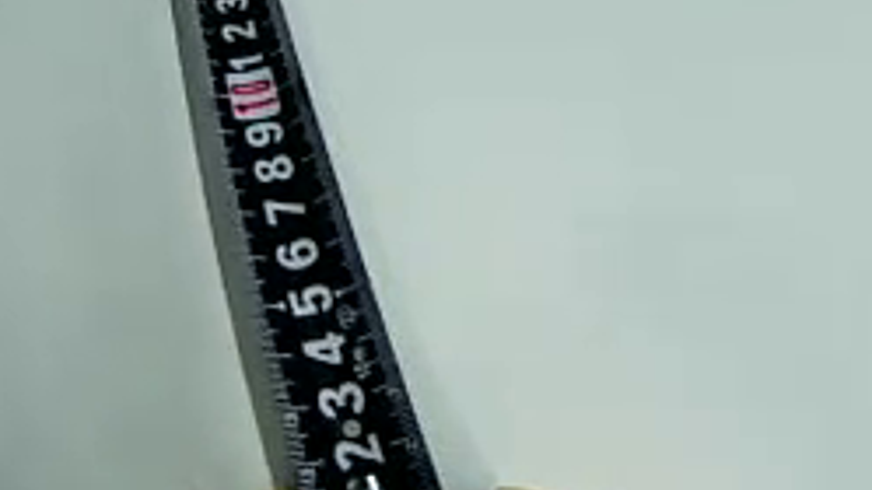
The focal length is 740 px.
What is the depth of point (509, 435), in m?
0.136
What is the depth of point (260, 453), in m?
0.133
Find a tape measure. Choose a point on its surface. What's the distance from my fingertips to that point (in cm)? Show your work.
Where the fingertips would meet: pixel (394, 488), depth: about 12.5 cm
Tape measure: pixel (327, 383), depth: about 12.8 cm
Forward = object depth - fingertip depth = 12.8 - 12.5 = 0.3 cm
Right of the fingertips: about -1.2 cm
Down from the fingertips: about -2.0 cm
Distance = sqrt(forward^2 + right^2 + down^2) = sqrt(0.3^2 + (-1.2)^2 + (-2.0)^2) = 2.4 cm
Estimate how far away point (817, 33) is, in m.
0.199
